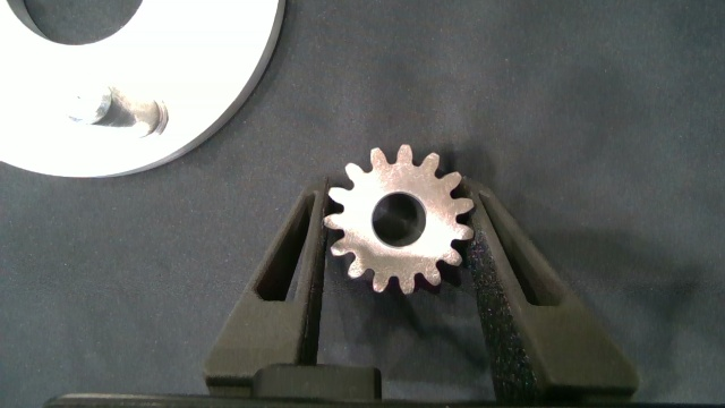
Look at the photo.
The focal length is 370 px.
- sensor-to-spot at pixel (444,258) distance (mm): 104
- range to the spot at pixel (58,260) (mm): 133
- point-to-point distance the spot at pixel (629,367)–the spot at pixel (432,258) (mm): 50
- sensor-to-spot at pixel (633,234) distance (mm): 128
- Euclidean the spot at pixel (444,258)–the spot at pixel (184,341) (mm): 99
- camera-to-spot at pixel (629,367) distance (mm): 64
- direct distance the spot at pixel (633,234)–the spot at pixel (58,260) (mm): 206
